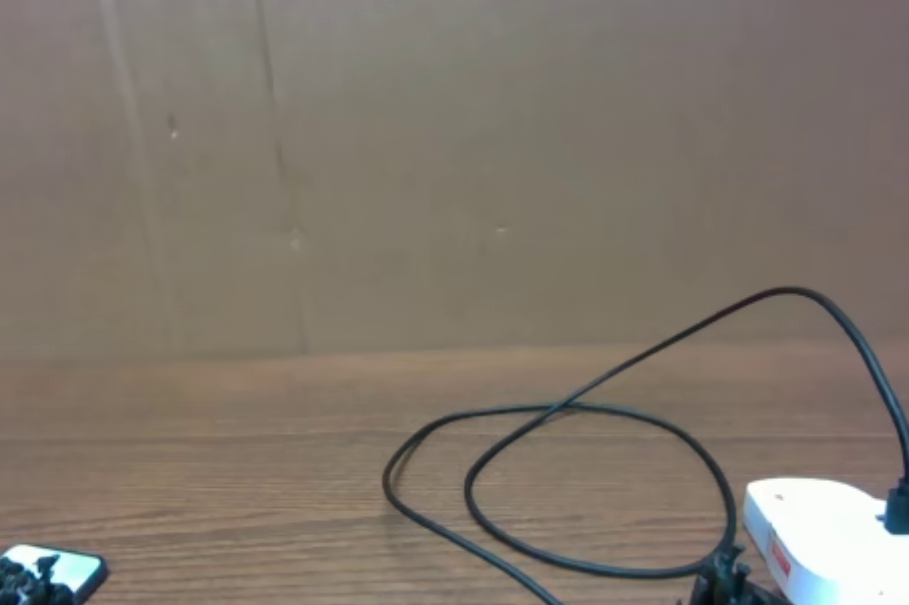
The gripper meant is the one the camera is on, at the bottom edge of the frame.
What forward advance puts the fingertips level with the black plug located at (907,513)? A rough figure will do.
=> Roughly 146mm.
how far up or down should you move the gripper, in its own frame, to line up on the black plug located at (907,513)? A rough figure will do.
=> 98mm down.
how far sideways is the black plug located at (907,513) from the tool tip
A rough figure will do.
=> 220mm to the right.
